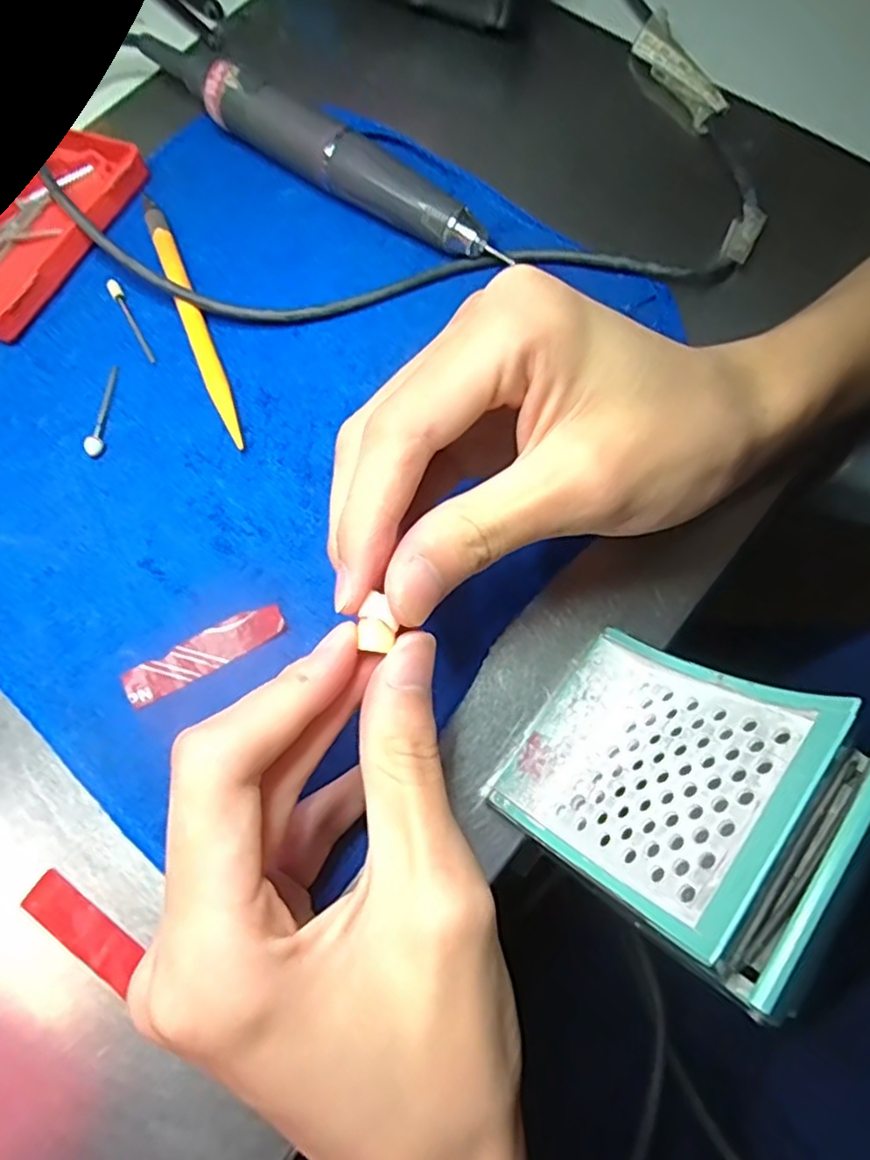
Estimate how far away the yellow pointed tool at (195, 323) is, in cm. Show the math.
Edges: (145, 197), (243, 451)
Physical size parallel to the image plane ≈ 11.3 cm
Size in the image = √((243 − 145)² + (451 − 197)²) = 272 px
Focal length ≈ 670 px
Distance from the camera = focal length × physical size ÷ size in the image = 670 × 11.3 ÷ 272 = 27.8 cm
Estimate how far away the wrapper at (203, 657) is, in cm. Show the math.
Edges: (125, 696), (281, 612)
Physical size parallel to the image plane ≈ 6.3 cm
Size in the image = √((281 − 125)² + (696 − 612)²) = 177 px
Distance from the camera = focal length × physical size ÷ size in the image = 670 × 6.3 ÷ 177 = 23.8 cm
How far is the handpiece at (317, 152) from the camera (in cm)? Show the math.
Edges: (125, 38), (512, 261)
Physical size parallel to the image plane ≈ 19.7 cm
Size in the image = √((512 − 125)² + (261 − 38)²) = 447 px
Distance from the camera = focal length × physical size ÷ size in the image = 670 × 19.7 ÷ 447 = 29.5 cm
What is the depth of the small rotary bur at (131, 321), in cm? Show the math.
Edges: (109, 278), (152, 364)
Physical size parallel to the image plane ≈ 4.1 cm
Size in the image = √((152 − 109)² + (364 − 278)²) = 96 px
Distance from the camera = focal length × physical size ÷ size in the image = 670 × 4.1 ÷ 96 = 28.6 cm
